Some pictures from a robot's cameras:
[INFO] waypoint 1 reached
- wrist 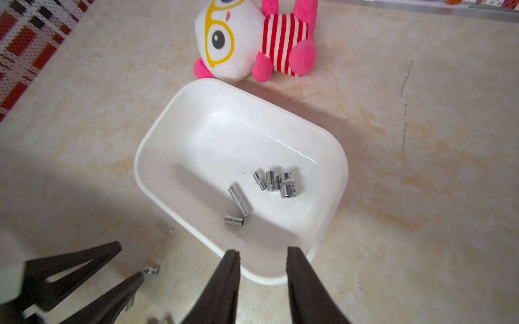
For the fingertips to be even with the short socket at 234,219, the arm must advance 0.127 m.
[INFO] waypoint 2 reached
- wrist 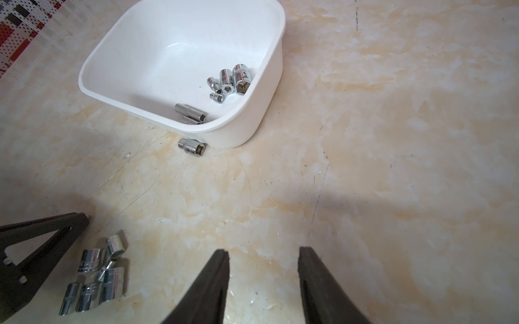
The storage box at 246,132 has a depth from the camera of 0.192 m.
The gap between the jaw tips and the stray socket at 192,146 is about 0.158 m.
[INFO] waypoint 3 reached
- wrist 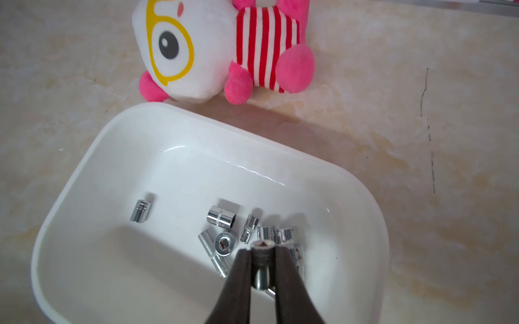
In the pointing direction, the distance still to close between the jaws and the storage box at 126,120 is 0.105 m.
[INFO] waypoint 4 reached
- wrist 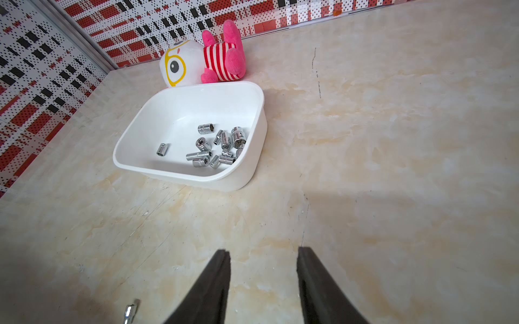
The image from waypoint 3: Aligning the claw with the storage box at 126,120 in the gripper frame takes 0.128 m to the left and 0.042 m up.
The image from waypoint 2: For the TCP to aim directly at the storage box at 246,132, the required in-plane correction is 0.015 m to the left and 0.027 m up.
